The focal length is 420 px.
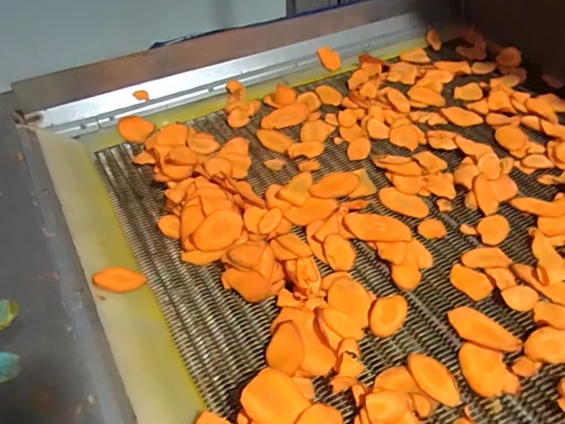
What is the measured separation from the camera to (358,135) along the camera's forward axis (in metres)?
0.64

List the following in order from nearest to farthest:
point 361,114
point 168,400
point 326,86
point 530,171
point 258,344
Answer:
point 168,400 → point 258,344 → point 530,171 → point 361,114 → point 326,86

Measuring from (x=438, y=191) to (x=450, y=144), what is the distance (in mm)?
104

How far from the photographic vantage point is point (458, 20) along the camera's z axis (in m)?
0.87

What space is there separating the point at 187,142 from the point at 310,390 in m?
0.39

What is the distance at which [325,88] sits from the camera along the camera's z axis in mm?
741

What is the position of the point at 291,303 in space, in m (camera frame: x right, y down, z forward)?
(0.010, 0.095, 0.441)

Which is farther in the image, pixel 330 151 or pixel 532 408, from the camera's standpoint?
pixel 330 151

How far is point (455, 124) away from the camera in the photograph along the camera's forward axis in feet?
2.20

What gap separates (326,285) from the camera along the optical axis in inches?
18.10

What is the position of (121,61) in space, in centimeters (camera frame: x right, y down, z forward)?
(-25.2, -23.6, 66.3)

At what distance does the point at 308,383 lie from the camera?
38.9 centimetres

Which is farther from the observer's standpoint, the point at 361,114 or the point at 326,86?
the point at 326,86

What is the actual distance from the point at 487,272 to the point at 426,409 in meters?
0.18

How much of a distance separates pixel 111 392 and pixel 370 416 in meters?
0.22

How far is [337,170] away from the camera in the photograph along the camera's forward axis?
59.2 cm

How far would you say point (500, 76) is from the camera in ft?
2.49

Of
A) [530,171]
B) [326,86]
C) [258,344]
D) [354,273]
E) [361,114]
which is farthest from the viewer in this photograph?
[326,86]

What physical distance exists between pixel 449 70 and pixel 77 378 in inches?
29.54

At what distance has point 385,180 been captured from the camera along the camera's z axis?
1.885 feet

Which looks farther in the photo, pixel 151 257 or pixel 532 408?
pixel 151 257

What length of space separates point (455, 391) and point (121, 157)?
54.1cm

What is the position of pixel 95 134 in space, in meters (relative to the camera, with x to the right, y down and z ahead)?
(-0.293, -0.121, 0.661)
